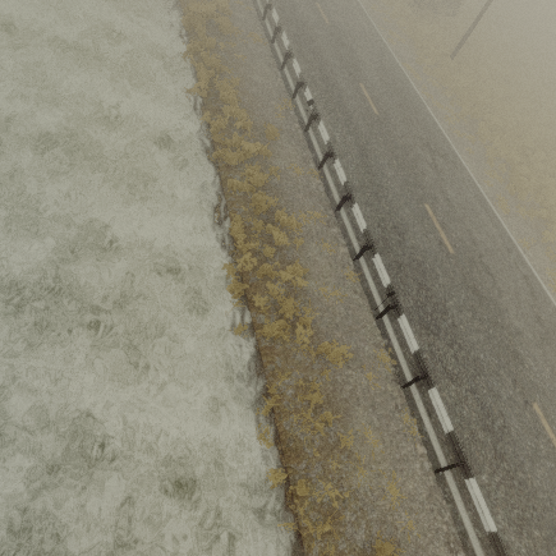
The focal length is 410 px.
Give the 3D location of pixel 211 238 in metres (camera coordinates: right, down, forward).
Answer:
(-1.92, -1.22, 12.23)

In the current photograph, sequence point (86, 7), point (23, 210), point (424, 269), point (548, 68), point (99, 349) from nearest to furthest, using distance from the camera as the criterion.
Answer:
point (99, 349), point (23, 210), point (424, 269), point (86, 7), point (548, 68)

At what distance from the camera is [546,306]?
543 inches

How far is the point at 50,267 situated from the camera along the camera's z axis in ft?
34.8

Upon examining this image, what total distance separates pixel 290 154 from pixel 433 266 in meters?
6.41

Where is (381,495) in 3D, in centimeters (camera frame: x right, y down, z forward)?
(233, 476, 930)

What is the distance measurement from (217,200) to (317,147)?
4.65 meters

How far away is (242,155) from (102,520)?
33.7 feet

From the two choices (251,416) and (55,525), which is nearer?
(55,525)

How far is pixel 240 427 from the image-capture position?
9.79 meters

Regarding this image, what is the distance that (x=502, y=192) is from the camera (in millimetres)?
17280

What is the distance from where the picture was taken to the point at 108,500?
855cm

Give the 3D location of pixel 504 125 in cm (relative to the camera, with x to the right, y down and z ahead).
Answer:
(1215, -818, 2045)

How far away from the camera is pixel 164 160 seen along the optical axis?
13.5m

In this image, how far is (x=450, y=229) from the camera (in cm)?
1441

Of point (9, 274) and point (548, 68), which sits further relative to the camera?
point (548, 68)

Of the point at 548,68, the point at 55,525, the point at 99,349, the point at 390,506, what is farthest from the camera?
the point at 548,68

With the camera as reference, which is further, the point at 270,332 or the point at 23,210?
the point at 23,210

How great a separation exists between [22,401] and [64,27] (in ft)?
46.7

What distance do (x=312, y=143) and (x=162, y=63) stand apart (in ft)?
22.7

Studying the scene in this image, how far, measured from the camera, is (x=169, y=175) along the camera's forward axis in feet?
43.3

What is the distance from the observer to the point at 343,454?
9.55 m

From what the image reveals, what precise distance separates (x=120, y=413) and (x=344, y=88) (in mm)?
15422
